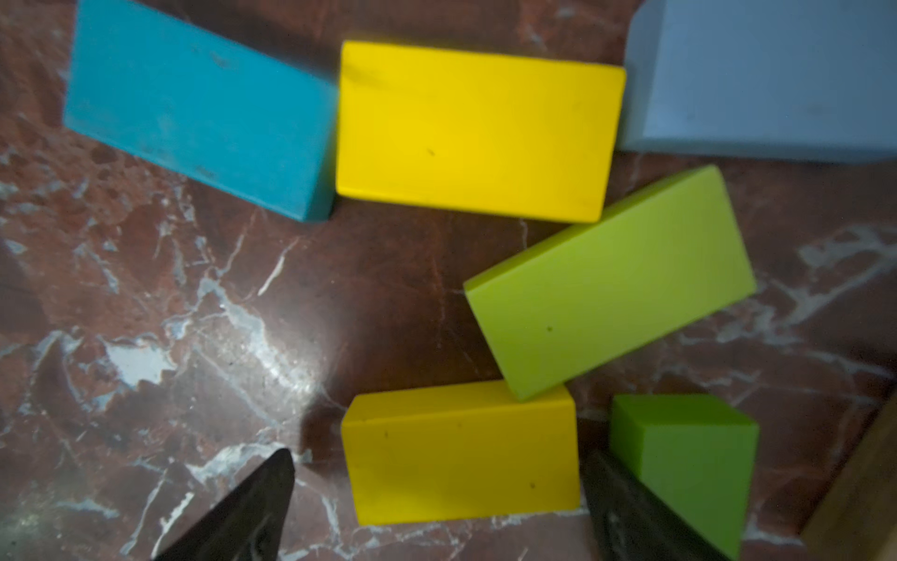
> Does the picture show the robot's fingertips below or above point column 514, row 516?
above
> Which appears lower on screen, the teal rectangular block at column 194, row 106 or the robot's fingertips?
the robot's fingertips
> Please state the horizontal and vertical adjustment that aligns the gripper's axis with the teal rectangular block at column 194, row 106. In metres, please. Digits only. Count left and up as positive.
(+0.056, +0.089)
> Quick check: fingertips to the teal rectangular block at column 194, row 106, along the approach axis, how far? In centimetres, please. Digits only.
1.7
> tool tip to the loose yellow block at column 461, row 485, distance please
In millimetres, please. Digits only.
12
